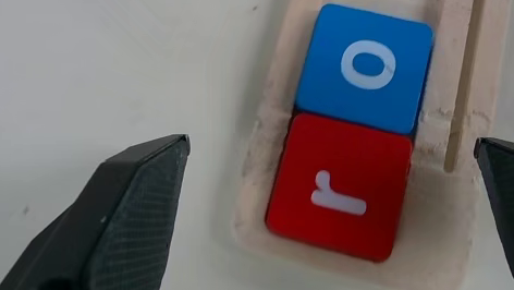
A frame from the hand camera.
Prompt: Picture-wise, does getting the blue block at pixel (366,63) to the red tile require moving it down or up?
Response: Down.

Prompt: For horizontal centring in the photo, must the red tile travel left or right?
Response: Left.

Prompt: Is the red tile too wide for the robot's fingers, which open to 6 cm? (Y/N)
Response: N.

